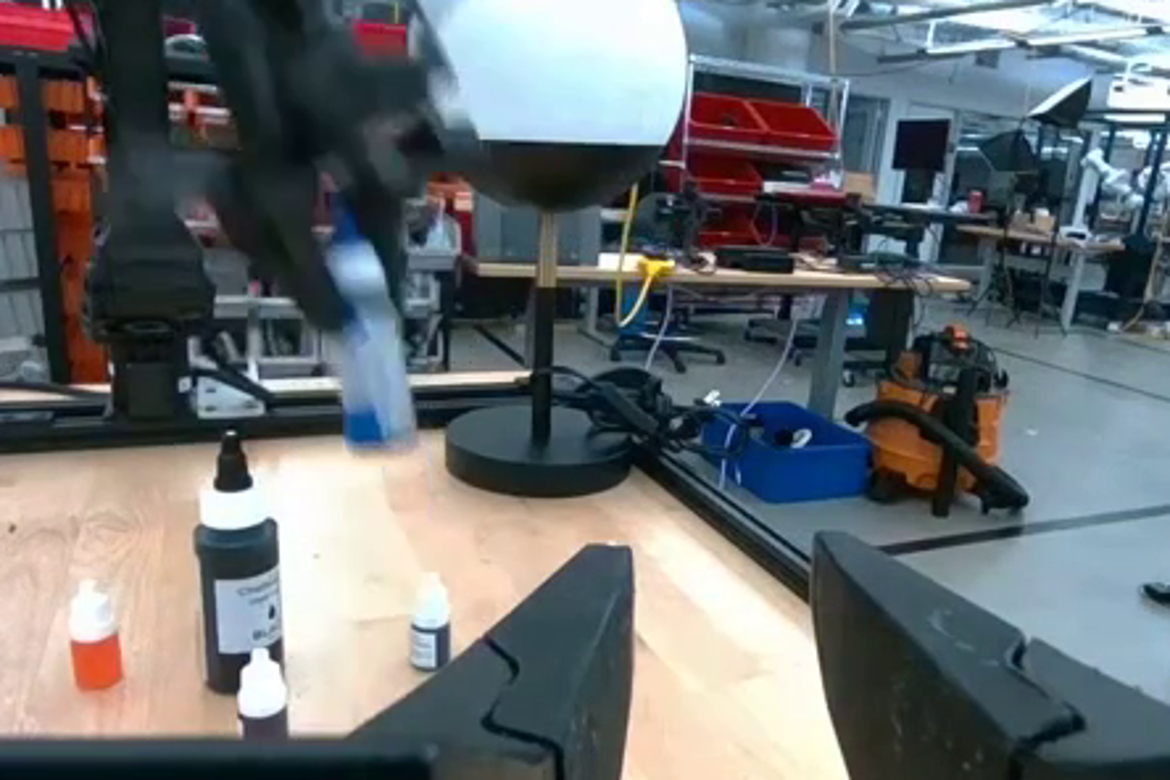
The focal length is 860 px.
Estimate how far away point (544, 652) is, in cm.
7.1
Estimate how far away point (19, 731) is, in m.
0.351
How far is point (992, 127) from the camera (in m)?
5.317
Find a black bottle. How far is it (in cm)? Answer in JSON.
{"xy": [235, 536], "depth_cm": 37.2}
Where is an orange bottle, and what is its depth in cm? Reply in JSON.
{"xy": [96, 646], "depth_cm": 38.2}
